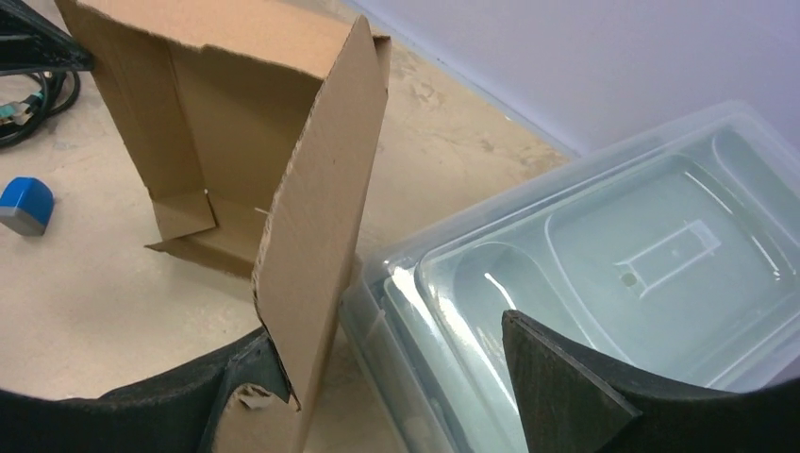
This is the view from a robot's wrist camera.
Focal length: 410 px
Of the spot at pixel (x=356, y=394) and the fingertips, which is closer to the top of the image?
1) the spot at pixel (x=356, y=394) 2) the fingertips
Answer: 2) the fingertips
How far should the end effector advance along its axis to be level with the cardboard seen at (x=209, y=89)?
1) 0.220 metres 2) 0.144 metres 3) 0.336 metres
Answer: 1) 0.220 metres
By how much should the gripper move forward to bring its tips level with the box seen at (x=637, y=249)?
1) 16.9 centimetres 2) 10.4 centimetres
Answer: 2) 10.4 centimetres
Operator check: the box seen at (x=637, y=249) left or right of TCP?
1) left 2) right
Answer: 2) right
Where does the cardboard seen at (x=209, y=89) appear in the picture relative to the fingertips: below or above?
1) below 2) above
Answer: 2) above
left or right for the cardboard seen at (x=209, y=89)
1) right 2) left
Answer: 2) left
